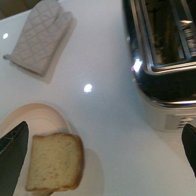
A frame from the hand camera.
What's the sideways correction so the jaws line up with the bread at (54, 160)?
Answer:
0.077 m left.
How far forward of the tool tip is the bread at (54, 160), along the tool axis?
Answer:
0.167 m.
